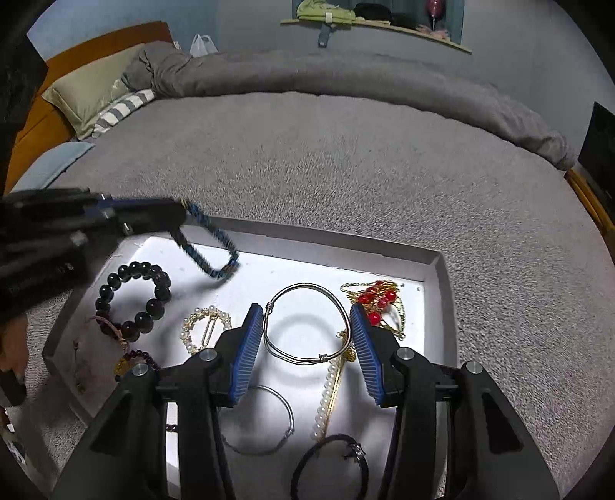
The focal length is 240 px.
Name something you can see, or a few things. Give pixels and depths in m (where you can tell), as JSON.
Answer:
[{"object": "black bead bracelet", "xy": [135, 300]}, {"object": "thin hoop", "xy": [269, 423]}, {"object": "wire bangle", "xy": [306, 323]}, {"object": "white tray", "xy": [438, 265], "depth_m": 0.145}, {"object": "blue beaded bracelet", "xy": [210, 246]}, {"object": "grey bed", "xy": [346, 162], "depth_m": 0.293}]

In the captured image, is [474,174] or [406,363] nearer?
[406,363]

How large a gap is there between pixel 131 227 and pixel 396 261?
0.17 m

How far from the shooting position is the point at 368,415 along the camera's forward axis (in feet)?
0.37

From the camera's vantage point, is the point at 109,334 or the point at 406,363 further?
the point at 109,334

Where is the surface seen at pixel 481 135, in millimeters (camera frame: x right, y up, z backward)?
(426, 281, -399)

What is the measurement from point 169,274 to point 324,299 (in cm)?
13.7

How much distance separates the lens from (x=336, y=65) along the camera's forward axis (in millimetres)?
486

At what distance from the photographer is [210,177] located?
286 millimetres

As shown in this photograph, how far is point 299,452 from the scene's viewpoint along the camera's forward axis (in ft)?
0.33

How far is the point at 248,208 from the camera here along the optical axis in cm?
23.7

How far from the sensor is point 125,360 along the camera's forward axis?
12.4cm

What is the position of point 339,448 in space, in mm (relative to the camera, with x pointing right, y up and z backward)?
(20, -112, -100)

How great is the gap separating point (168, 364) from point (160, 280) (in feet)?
0.23

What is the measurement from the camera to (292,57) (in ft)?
1.76

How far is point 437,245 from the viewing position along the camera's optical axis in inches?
7.83

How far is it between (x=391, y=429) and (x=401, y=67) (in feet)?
2.48

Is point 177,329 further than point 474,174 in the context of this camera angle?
No
